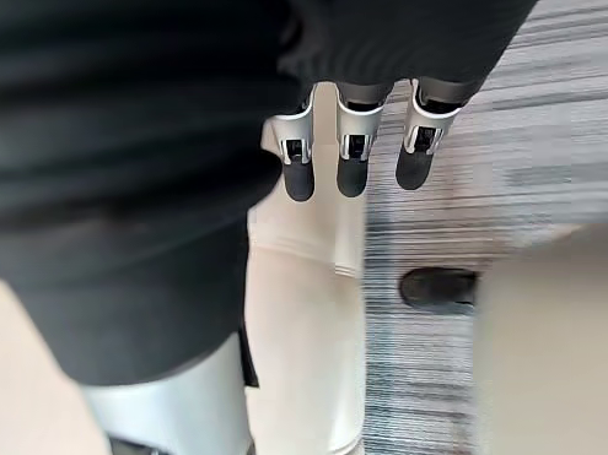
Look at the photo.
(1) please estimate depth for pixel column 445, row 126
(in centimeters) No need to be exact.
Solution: About 14 cm
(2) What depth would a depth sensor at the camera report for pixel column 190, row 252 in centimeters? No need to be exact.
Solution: About 6 cm
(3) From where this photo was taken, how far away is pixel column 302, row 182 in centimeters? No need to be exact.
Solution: About 17 cm
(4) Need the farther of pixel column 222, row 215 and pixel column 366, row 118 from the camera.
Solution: Pixel column 366, row 118
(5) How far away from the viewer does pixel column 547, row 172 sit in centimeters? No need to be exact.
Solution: About 52 cm
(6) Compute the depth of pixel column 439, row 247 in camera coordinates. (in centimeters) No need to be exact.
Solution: About 56 cm
